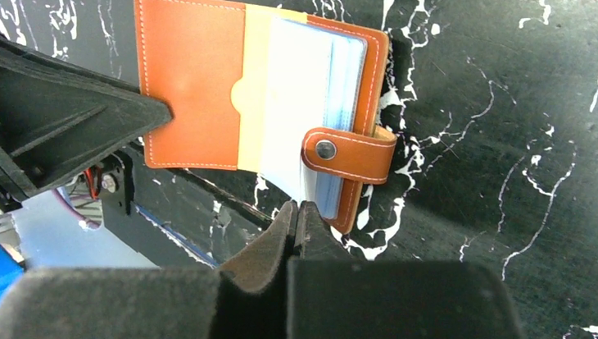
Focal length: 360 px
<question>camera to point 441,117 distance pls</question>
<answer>roughly 16.8 centimetres</answer>
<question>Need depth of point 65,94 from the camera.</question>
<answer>roughly 18.3 centimetres</answer>
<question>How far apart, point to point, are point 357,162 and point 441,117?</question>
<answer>roughly 4.8 centimetres</answer>
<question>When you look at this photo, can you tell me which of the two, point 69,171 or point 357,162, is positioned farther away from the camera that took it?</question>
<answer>point 69,171</answer>
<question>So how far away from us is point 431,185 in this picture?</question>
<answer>roughly 18.1 centimetres</answer>
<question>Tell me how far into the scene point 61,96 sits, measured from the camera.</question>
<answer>roughly 18.2 centimetres</answer>
